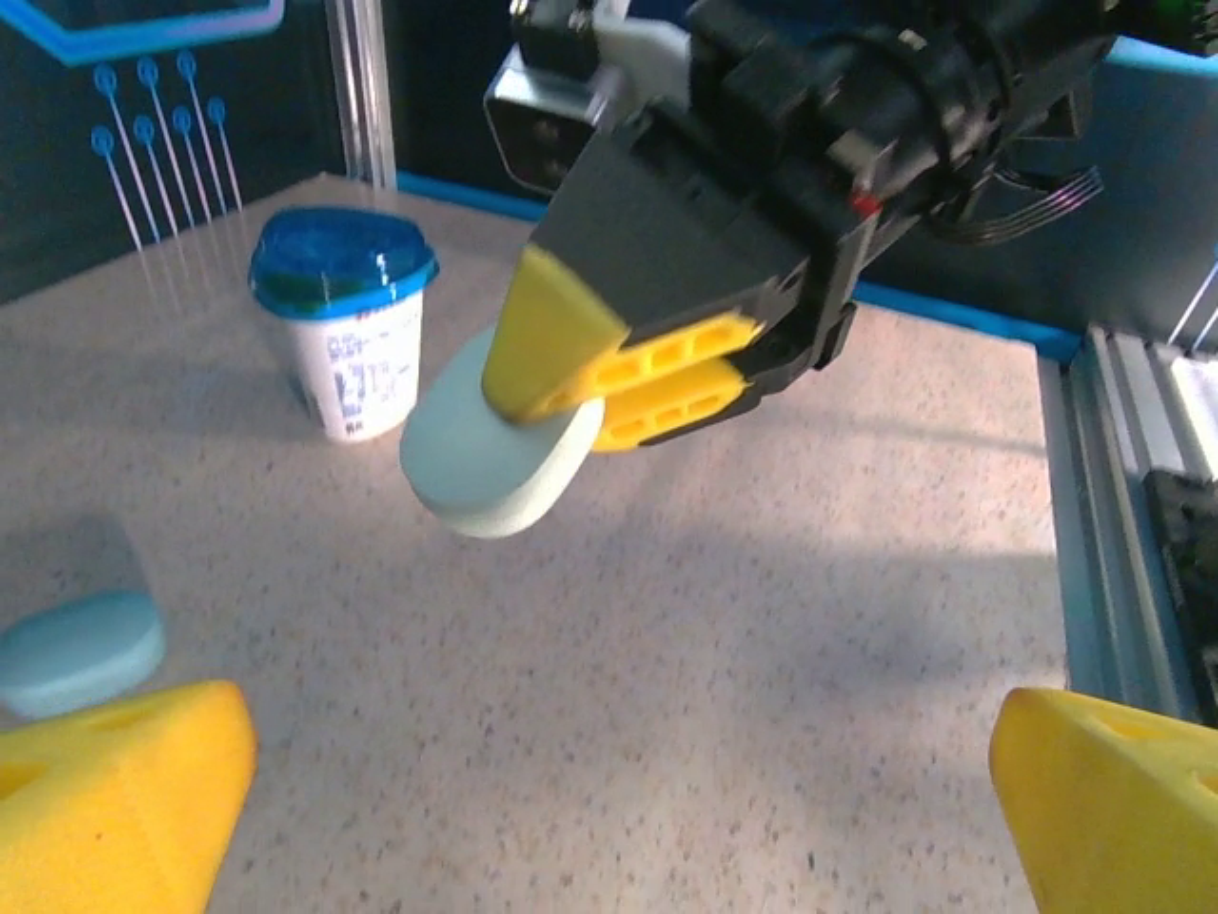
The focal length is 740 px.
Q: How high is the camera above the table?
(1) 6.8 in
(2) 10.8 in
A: 2
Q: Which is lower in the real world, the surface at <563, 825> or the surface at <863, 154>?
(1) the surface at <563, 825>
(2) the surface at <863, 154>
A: 1
